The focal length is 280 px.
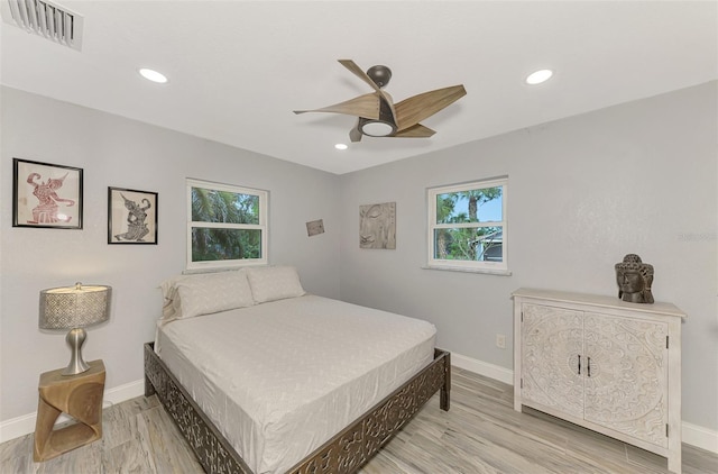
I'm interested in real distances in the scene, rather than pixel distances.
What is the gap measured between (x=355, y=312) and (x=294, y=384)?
4.06 ft

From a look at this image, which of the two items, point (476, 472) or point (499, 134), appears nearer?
point (476, 472)

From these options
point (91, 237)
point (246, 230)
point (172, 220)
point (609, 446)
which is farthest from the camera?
point (246, 230)

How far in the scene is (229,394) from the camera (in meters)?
1.32

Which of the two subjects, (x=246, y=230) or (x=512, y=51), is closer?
(x=512, y=51)

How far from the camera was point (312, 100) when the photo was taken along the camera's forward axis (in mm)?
2012

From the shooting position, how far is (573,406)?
1946 mm

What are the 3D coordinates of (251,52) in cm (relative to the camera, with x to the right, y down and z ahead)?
(-58, -100, 151)

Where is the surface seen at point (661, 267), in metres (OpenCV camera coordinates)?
(2.13, 0.22, 1.95)

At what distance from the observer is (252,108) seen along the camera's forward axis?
216 cm

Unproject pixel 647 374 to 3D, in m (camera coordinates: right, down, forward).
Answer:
(1.79, 0.85, 1.72)

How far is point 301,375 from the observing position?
1.41 metres

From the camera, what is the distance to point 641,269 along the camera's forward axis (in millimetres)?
1862

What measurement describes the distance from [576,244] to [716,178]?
840mm

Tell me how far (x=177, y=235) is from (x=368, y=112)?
2216 mm

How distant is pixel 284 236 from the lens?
3535 millimetres

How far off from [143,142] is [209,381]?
2160mm

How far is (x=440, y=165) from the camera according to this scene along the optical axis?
3096mm

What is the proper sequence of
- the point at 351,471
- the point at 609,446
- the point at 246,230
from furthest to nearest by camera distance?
1. the point at 246,230
2. the point at 609,446
3. the point at 351,471

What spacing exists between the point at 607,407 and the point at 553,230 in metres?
1.30

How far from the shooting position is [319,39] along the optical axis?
4.61 feet

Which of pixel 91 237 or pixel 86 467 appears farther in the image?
pixel 91 237

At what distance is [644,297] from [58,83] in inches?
163
